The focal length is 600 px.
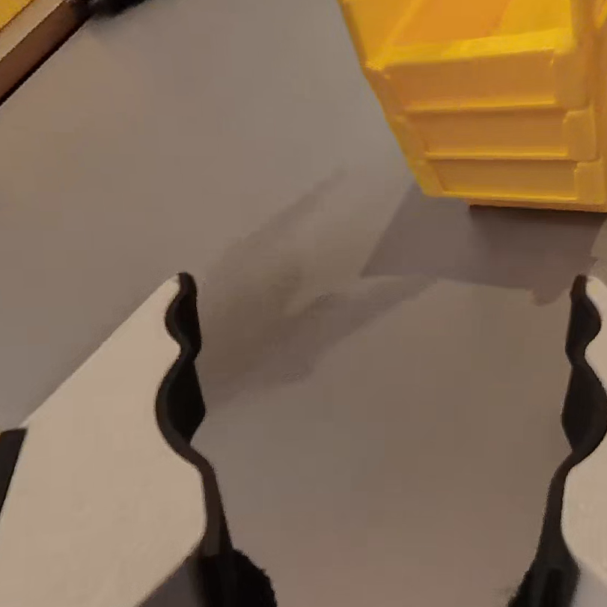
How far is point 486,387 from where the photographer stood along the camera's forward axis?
25.8cm

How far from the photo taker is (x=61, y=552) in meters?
0.073

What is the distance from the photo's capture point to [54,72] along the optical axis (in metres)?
0.883

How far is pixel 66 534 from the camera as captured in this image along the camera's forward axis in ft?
0.248

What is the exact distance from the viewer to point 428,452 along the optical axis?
253 mm

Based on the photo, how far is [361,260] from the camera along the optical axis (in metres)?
0.351

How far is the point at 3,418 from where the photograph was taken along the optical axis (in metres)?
0.437

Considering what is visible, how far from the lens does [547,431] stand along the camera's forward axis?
23.1 cm

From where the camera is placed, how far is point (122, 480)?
8.2cm
